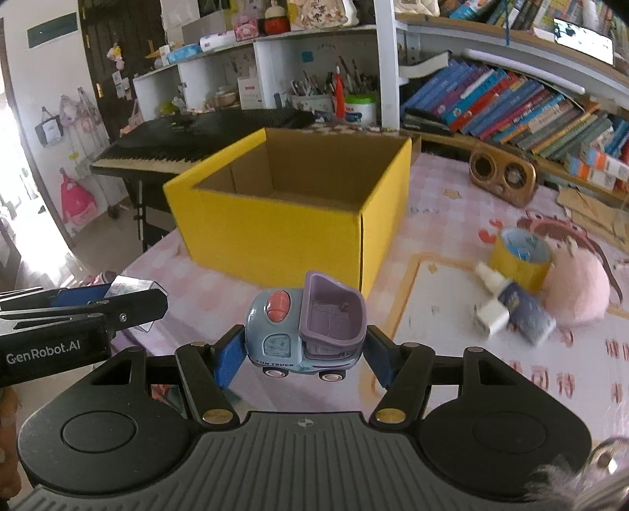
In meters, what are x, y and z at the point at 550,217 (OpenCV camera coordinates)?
(0.438, -0.078, 0.379)

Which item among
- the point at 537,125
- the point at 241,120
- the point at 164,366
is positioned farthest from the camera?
the point at 241,120

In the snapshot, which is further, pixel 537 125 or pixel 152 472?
pixel 537 125

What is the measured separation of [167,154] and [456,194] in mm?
752

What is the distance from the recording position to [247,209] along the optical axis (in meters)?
0.259

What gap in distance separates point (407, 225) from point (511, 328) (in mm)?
204

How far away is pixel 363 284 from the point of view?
265mm

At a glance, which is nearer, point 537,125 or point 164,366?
point 164,366

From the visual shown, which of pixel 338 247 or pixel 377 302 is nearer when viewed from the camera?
pixel 338 247

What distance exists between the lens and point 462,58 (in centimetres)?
48.6

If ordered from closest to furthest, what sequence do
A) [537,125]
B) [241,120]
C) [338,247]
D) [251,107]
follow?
[338,247], [537,125], [241,120], [251,107]

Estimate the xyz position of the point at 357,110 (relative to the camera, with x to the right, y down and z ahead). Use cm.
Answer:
(14.1, -39.1, 68.5)

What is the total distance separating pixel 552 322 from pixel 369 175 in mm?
303

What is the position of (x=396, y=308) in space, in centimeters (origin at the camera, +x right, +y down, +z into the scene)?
(9.5, 4.8, 28.6)

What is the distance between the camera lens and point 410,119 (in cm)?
61.1

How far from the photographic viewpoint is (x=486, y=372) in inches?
2.81

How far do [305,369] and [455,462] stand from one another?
0.083 metres

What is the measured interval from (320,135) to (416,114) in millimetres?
365

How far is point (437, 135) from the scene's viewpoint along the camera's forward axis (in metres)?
0.588

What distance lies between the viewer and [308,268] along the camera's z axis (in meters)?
0.271

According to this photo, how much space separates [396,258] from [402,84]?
0.527m

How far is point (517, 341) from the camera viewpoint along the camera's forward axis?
0.229m

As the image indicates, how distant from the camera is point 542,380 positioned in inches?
7.51
